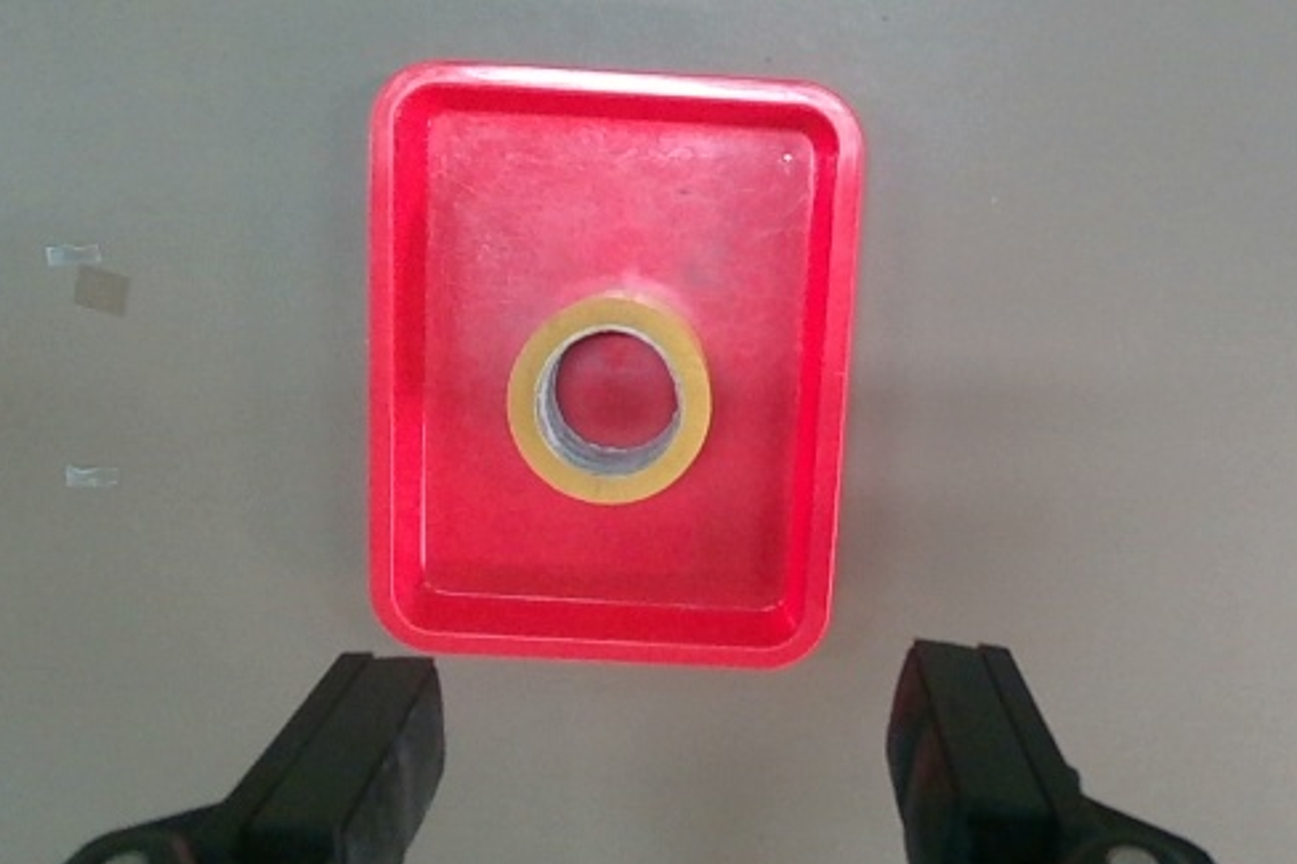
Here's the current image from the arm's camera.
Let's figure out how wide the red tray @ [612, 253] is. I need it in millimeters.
264 millimeters.
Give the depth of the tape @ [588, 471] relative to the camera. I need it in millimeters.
558 millimeters.
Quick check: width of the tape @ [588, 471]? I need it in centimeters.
10.7 centimeters.
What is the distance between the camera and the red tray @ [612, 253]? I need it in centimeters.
58.8 centimeters.
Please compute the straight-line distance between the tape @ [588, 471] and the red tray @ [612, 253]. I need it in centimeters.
12.5 centimeters.
